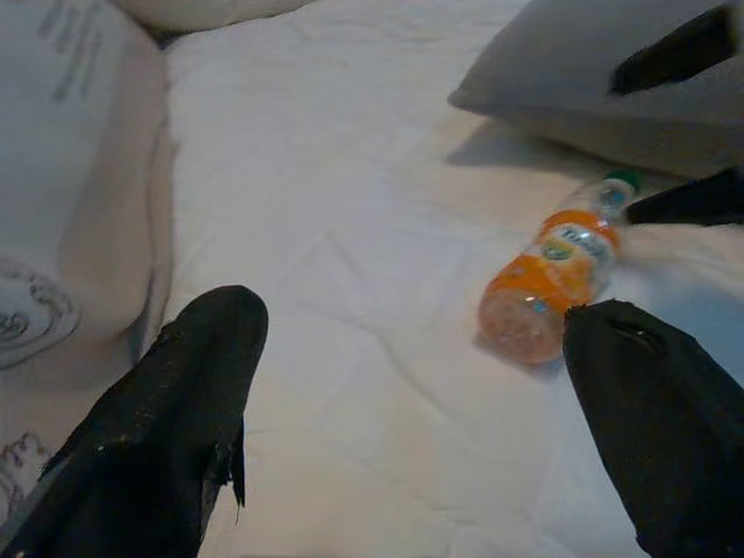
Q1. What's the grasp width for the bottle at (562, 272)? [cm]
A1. To grasp the bottle at (562, 272), the gripper must open about 5.0 cm.

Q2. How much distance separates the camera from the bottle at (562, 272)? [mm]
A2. The distance from the camera to the bottle at (562, 272) is 270 mm.

